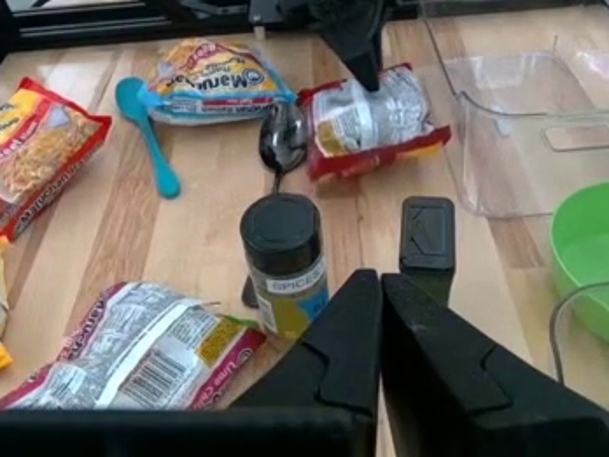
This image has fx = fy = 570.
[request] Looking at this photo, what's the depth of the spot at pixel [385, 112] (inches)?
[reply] 17.8 in or so.
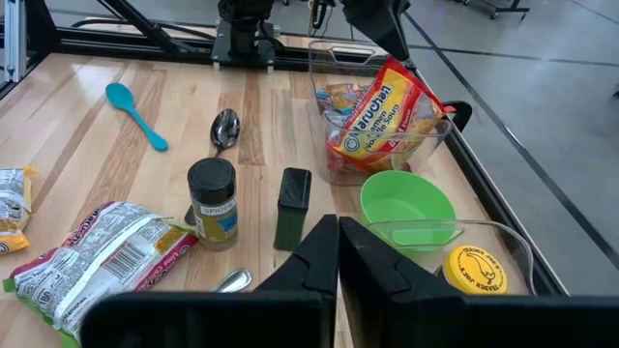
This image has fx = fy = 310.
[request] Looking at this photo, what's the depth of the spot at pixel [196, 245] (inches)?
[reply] 14.1 in or so.
